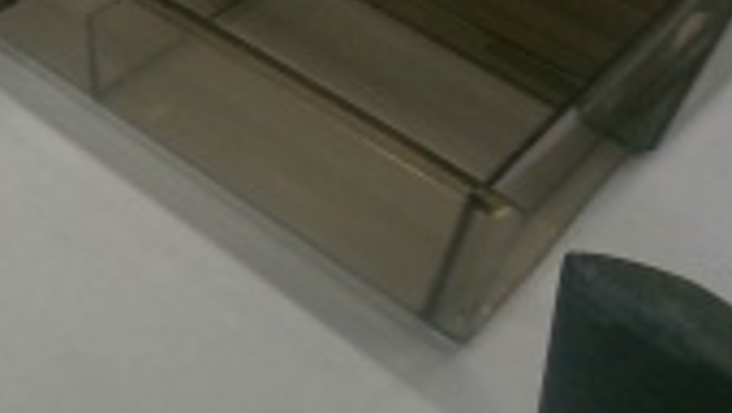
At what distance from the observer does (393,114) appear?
185 mm

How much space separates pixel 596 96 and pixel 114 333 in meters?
0.08

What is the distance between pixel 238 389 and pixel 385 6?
98 millimetres

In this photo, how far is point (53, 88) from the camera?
0.17 meters

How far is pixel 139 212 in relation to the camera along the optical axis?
15.7cm

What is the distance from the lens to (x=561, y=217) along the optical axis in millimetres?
171

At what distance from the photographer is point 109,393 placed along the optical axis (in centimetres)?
13.2

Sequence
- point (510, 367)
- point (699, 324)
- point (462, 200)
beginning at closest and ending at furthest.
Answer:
point (699, 324) → point (462, 200) → point (510, 367)

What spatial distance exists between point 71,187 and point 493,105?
0.270 feet

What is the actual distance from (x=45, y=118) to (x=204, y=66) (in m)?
0.04

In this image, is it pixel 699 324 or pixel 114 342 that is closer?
pixel 699 324

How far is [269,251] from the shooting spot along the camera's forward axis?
156 mm

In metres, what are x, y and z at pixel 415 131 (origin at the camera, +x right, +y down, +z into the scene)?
(0.008, -0.014, 0.184)

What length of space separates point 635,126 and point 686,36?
0.02 meters

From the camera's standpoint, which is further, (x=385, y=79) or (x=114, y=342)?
(x=385, y=79)

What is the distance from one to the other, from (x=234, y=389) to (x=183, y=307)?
0.055 ft

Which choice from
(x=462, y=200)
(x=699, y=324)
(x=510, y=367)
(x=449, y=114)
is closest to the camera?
(x=699, y=324)

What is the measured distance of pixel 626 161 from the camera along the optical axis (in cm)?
18.6

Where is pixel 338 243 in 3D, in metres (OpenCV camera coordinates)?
(-0.005, 0.006, 0.151)

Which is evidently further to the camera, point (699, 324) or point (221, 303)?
point (221, 303)

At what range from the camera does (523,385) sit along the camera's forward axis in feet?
0.49

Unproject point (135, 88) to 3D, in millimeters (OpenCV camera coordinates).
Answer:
(-39, -20, 159)

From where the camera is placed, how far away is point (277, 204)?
15.5 centimetres
